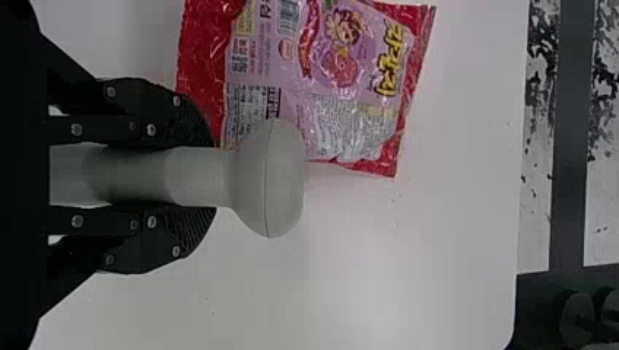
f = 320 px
**Would the pink-red bag seen at (343, 80) be farther from the viewpoint than the point at (556, 251)?**
nope

**Would the point at (590, 187) be farther from the viewpoint than the point at (248, 311)?**
yep

**Would the point at (403, 117) be farther from the viewpoint than the point at (434, 258)?**
nope

**Would the point at (536, 169) be farther from the viewpoint than the point at (62, 16)?**
yep

**How far off is the point at (536, 169) from the point at (556, 251)?**
0.482 metres

**how far apart the pink-red bag seen at (343, 80) and the point at (248, 311)**
0.229 metres

**Checking: how far is the point at (434, 258) from the point at (403, 117)?**
0.184 metres

